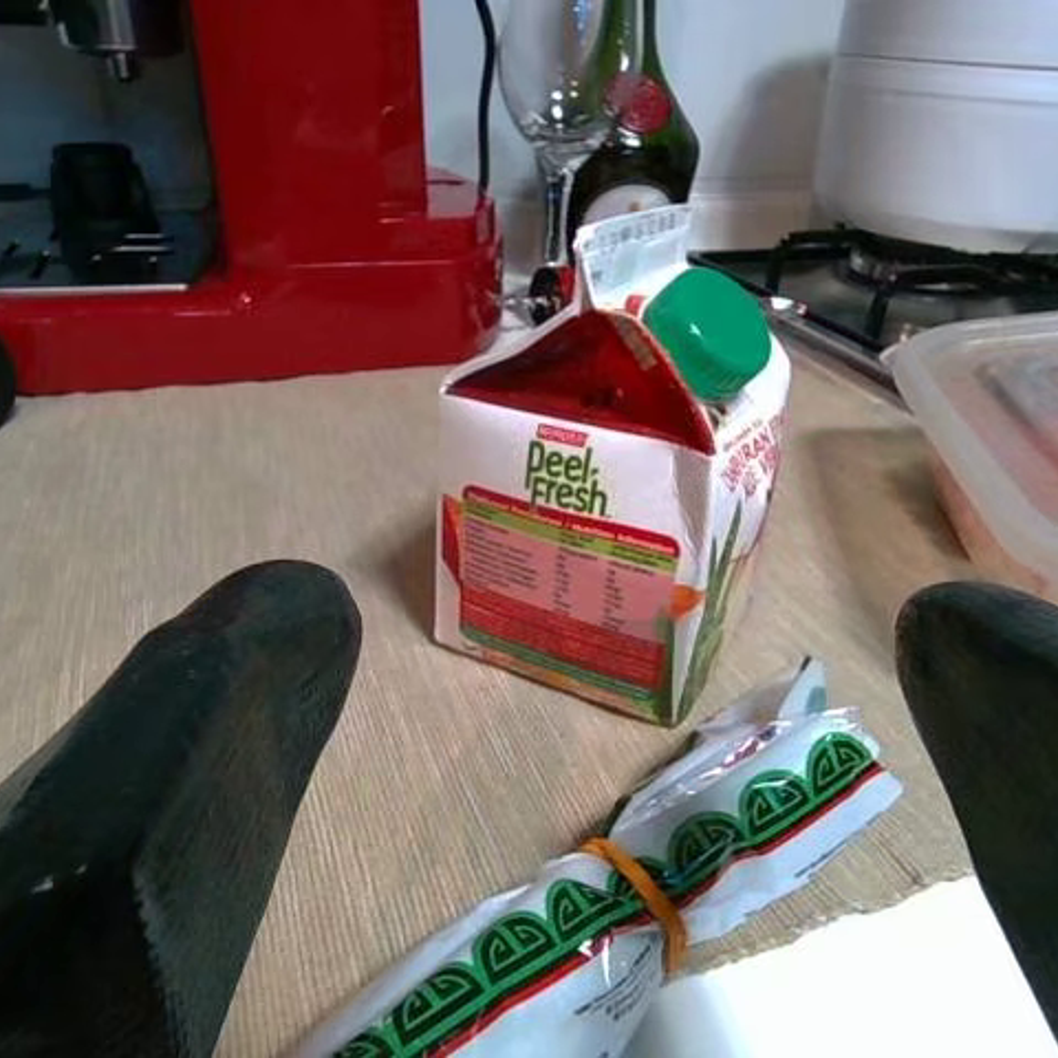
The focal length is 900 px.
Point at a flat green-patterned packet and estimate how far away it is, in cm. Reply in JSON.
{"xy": [616, 918], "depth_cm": 14.3}
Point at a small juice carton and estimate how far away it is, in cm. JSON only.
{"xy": [602, 519], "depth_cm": 19.9}
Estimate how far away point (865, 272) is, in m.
0.569
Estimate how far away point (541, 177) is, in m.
0.536
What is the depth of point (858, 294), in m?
0.543
